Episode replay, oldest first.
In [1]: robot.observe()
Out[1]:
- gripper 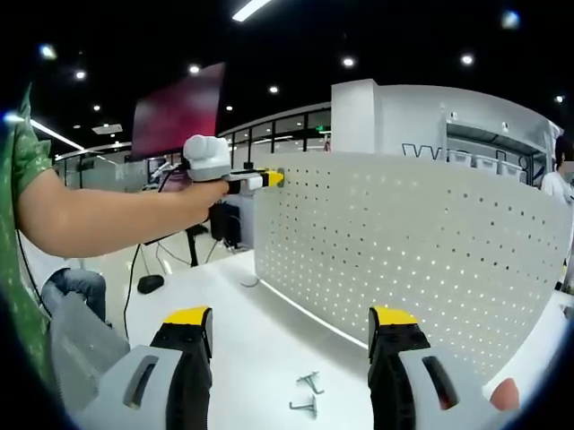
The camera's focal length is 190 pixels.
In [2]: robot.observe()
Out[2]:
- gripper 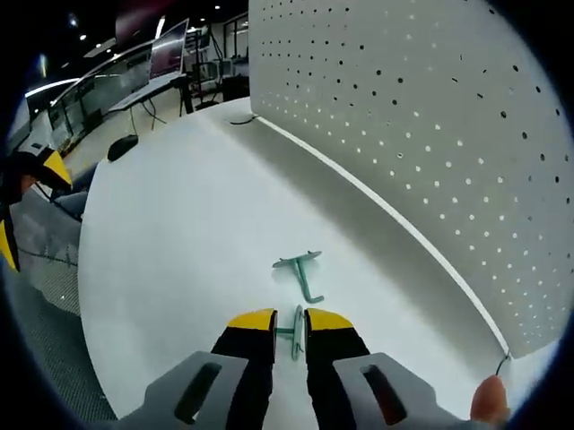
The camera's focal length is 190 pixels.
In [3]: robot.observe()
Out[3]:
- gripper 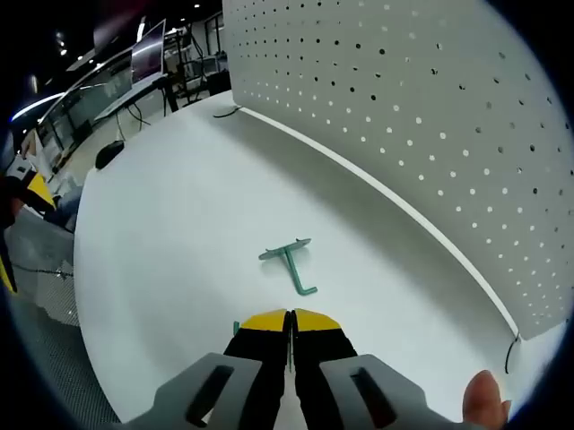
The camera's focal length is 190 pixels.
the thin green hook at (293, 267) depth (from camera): 5.8 in.
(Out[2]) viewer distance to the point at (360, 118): 7.3 in.
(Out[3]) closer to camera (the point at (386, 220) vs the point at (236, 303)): The point at (236, 303).
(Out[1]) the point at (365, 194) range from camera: 11.1 in.
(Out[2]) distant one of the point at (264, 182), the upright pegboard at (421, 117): The point at (264, 182).
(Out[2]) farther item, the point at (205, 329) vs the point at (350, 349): The point at (205, 329).
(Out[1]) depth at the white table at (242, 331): 14.1 in.
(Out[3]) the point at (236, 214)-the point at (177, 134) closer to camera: The point at (236, 214).
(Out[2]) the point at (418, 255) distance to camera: 7.1 in.
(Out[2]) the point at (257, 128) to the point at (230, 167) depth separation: 3.4 in.
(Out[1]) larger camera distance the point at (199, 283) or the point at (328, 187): The point at (199, 283).
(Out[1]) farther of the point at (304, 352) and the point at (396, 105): The point at (396, 105).
